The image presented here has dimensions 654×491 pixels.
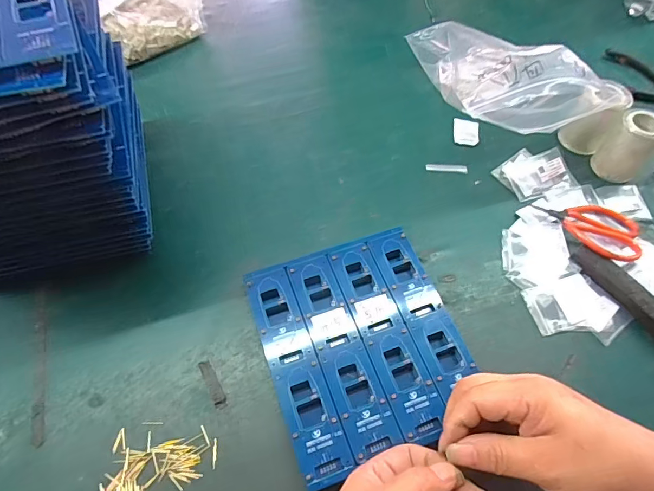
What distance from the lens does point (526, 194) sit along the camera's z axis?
457 millimetres

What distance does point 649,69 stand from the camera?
0.57 m

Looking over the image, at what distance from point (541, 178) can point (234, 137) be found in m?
0.35

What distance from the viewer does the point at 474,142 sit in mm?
504

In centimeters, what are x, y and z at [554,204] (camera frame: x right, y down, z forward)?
(24.6, -4.4, 45.0)

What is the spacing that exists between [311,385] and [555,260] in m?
0.27

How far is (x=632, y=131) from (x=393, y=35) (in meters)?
0.34

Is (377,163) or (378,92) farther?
(378,92)

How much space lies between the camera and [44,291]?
39.7cm

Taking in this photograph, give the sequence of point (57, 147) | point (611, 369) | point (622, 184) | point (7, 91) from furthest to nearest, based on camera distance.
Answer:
point (622, 184)
point (611, 369)
point (57, 147)
point (7, 91)

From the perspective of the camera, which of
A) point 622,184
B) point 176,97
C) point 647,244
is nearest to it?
point 647,244

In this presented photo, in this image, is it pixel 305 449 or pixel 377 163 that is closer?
pixel 305 449

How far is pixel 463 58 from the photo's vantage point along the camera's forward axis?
18.37 inches

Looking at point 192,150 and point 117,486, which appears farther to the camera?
point 192,150

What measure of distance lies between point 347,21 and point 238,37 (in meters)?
0.16

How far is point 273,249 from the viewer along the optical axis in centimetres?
42.7

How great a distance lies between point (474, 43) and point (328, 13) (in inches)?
10.87

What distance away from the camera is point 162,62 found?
58.9cm

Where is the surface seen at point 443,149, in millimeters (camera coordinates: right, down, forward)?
(138, -111, 500)

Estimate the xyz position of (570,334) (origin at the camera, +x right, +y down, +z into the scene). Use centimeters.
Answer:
(22.2, 8.1, 37.0)

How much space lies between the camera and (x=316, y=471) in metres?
0.30

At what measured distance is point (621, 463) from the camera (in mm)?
224

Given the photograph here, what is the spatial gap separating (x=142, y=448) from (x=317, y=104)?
41.6cm
